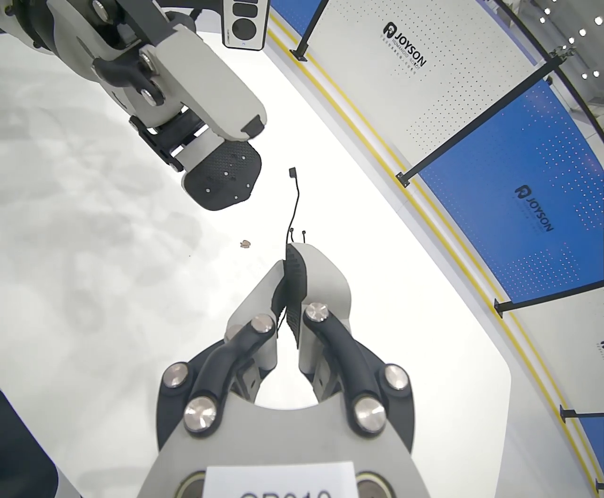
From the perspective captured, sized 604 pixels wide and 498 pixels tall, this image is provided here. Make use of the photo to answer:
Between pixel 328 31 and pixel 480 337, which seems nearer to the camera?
pixel 480 337

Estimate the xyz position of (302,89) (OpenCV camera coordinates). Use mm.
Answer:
(58, -1133, 1609)

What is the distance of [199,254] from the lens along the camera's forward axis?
25.7cm

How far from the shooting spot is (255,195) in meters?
0.330

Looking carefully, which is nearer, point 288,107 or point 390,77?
point 288,107

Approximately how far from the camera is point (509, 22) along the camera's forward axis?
42.06 inches

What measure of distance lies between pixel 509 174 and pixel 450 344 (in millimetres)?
1592

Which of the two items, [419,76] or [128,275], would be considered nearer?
[128,275]

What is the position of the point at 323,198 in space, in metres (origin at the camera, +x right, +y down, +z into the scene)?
(0.051, -0.083, 0.400)

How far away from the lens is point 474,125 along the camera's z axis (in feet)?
4.436

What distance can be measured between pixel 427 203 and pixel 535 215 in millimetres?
678

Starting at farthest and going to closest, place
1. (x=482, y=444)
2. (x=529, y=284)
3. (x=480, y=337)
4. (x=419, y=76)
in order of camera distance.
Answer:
(x=529, y=284) → (x=419, y=76) → (x=480, y=337) → (x=482, y=444)

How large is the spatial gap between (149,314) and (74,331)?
2.19 inches

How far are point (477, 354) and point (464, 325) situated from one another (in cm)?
6.0

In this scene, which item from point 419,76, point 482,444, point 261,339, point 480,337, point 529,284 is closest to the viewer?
point 261,339

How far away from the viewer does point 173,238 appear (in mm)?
250

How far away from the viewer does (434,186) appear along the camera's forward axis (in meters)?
1.659

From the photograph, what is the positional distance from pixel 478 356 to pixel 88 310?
0.632 meters

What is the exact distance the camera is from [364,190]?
472 mm

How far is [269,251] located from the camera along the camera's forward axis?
0.997ft

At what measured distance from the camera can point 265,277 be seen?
0.106 metres

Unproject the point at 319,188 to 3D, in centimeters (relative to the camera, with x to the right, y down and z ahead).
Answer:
(4.3, -10.1, 40.4)

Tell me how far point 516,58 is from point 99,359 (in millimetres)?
2022
